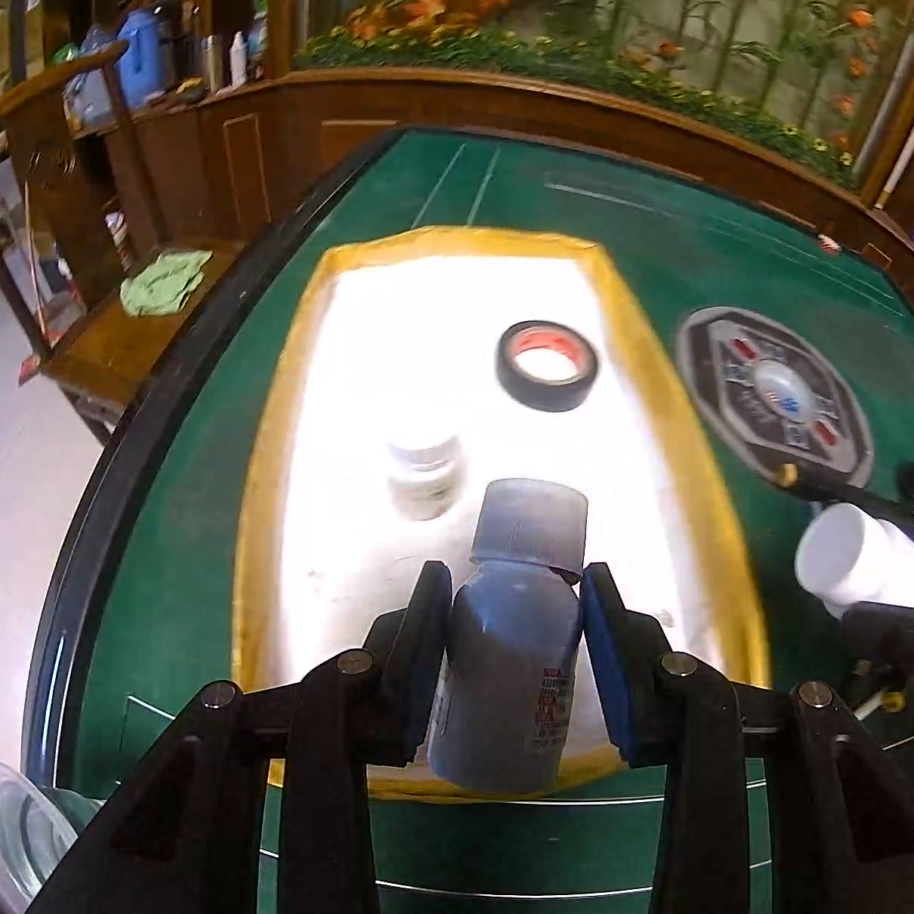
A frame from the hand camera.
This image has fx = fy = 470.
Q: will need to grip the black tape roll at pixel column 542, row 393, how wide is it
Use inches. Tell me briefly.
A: 2.2 inches or so.
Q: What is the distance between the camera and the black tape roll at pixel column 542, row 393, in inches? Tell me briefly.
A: Looks like 9.7 inches.
